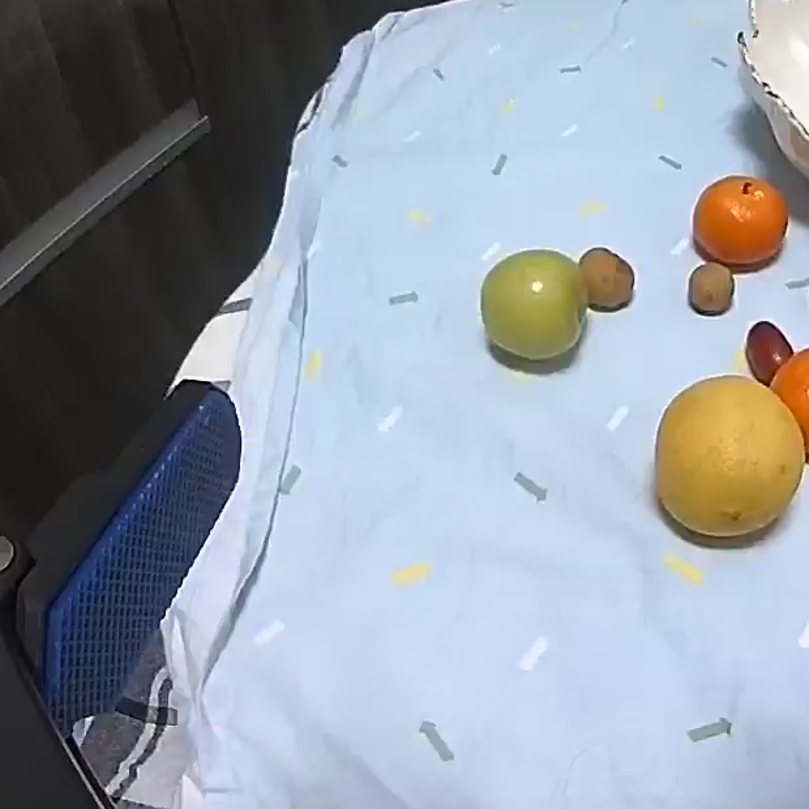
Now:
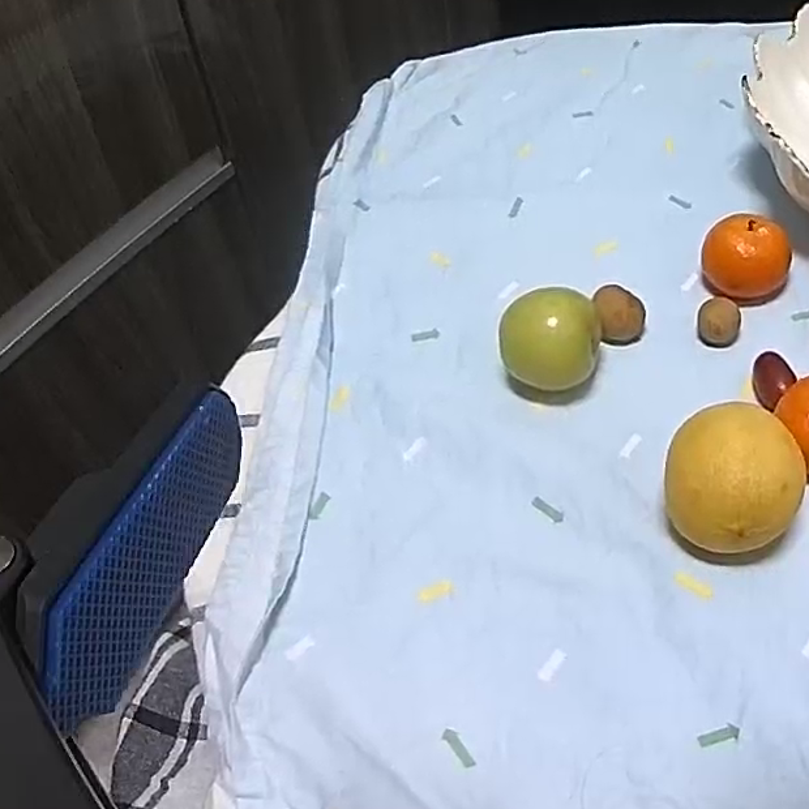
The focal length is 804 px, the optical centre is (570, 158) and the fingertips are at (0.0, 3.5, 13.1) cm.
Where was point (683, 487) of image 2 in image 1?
[674, 466]
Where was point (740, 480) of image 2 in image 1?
[736, 461]
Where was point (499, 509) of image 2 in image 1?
[478, 484]
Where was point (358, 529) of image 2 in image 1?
[330, 505]
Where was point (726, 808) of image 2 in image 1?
[716, 807]
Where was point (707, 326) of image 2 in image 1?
[699, 293]
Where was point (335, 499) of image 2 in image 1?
[307, 473]
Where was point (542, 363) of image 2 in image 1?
[525, 330]
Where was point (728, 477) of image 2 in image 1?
[723, 457]
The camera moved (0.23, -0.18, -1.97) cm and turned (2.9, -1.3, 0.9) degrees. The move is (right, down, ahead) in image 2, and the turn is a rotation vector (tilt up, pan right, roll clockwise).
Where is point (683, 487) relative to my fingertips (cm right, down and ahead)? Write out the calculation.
Match in image 1: (674, 466)
Lens distortion: too large to triangulate
Depth ≈ 27.0 cm
Right of the camera ≈ 4.0 cm
Down from the camera ≈ 11.8 cm
Offset = (right, down, depth) - fingertips = (4.0, 11.8, 27.0) - (0.0, 3.5, 13.1) = (4.0, 8.3, 13.9) cm
Between the fingers? no
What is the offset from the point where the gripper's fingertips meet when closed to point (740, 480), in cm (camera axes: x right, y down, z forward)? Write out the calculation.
Match in image 1: (736, 461)
Lens distortion: too large to triangulate
Depth ≈ 26.1 cm
Right of the camera ≈ 5.9 cm
Down from the camera ≈ 11.3 cm
Offset = (right, down, depth) - fingertips = (5.9, 11.3, 26.1) - (0.0, 3.5, 13.1) = (5.9, 7.8, 13.0) cm
Between the fingers? no
